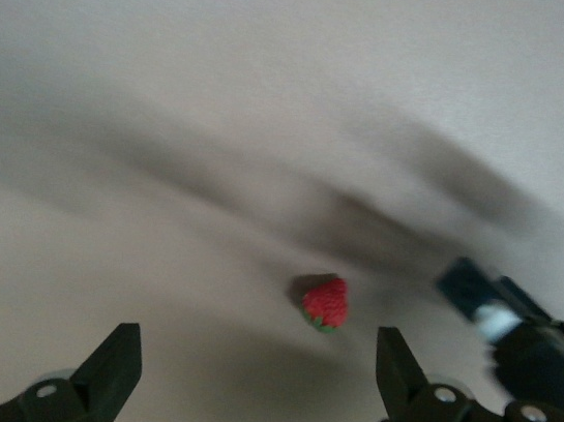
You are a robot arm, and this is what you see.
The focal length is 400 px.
<question>Relative to my fingertips, how far to the side is the red strawberry at (324, 302), in cm? Leave out the unit. Positive means right.</question>
<answer>3.7</answer>
<question>How far away along the pointing direction is the red strawberry at (324, 302) from the gripper fingertips, in cm? Leave out the unit.</question>
<answer>10.6</answer>
